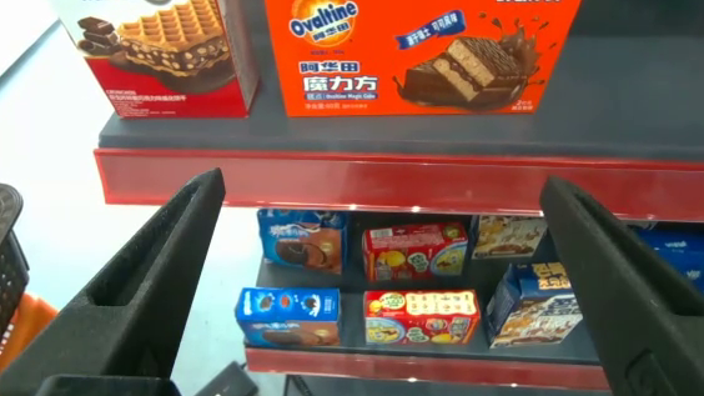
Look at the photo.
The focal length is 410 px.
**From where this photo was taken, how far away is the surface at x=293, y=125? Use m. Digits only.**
0.278

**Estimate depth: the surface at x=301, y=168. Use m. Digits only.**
0.269

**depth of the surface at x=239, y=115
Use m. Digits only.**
0.286

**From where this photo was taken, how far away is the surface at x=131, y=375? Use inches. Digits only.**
2.9

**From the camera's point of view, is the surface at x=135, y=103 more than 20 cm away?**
Yes.

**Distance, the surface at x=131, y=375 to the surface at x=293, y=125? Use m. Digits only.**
0.220

